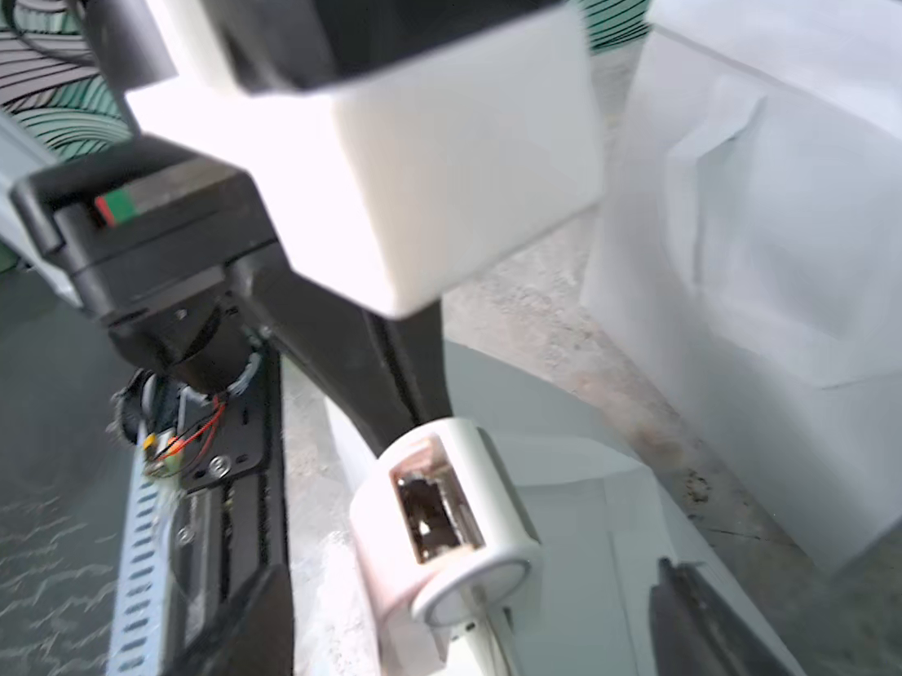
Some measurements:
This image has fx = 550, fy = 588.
Your fingertips get to the stapler seen at (448, 547) if you move the hand 0 centimeters to the left, 0 centimeters up and 1 centimeter forward.
